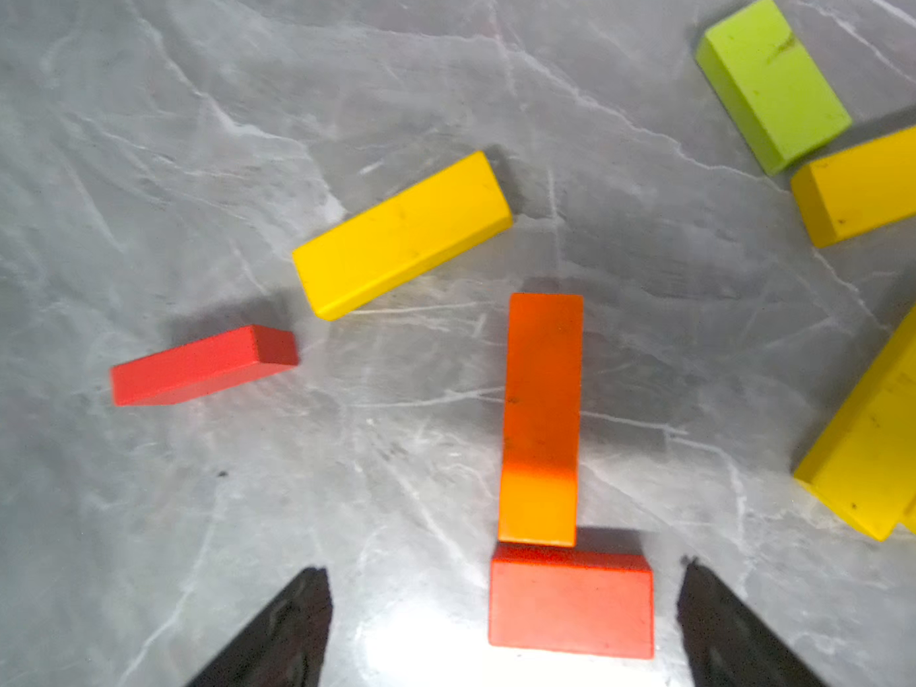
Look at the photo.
> Does the orange bar at (544, 325) have a width larger than 3 inches? Reply YES or NO.
NO
> Along the viewing direction, how far away is the orange bar at (544, 325)?
About 6.9 inches
> Give the 3D distance separating the red block at (249, 353) and the orange bar at (544, 325).
About 4.5 inches
